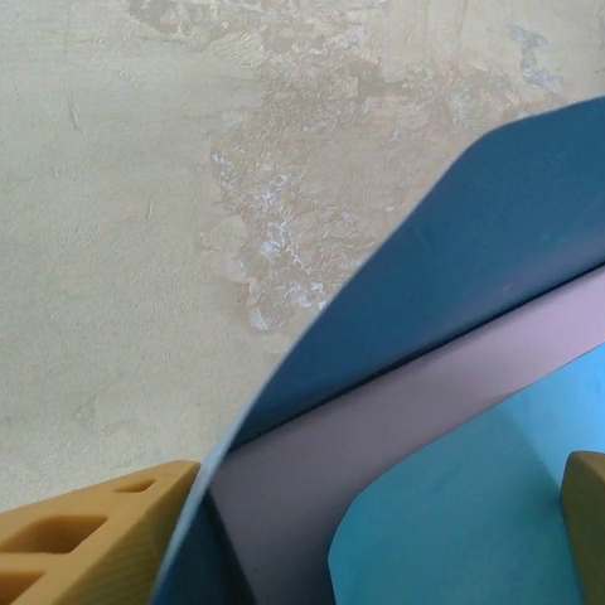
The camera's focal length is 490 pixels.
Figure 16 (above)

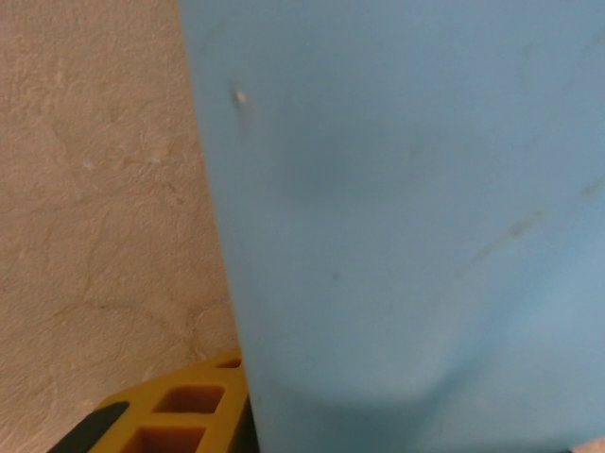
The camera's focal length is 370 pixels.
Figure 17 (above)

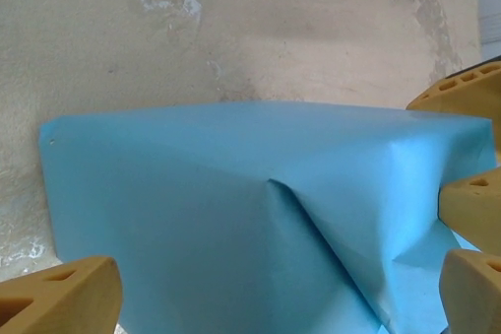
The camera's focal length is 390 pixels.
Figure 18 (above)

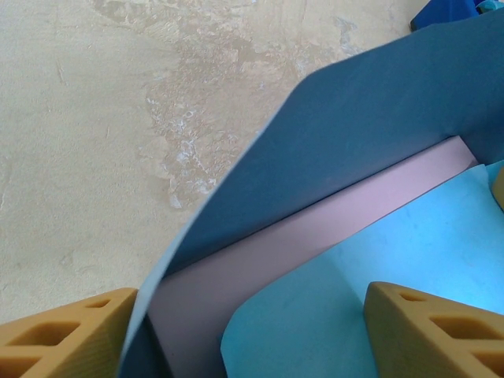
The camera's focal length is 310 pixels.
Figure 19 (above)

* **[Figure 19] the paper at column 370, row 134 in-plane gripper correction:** right by 34 millimeters, then up by 47 millimeters
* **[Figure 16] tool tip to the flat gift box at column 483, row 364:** 31 millimeters
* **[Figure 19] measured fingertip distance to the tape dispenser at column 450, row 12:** 411 millimeters
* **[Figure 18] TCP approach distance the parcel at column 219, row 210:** 8 millimeters
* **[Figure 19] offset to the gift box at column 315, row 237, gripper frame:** right by 21 millimeters, then up by 13 millimeters, then forward by 15 millimeters
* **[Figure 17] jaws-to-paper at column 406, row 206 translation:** right by 14 millimeters, then up by 52 millimeters, then back by 23 millimeters
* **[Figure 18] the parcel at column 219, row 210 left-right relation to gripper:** left
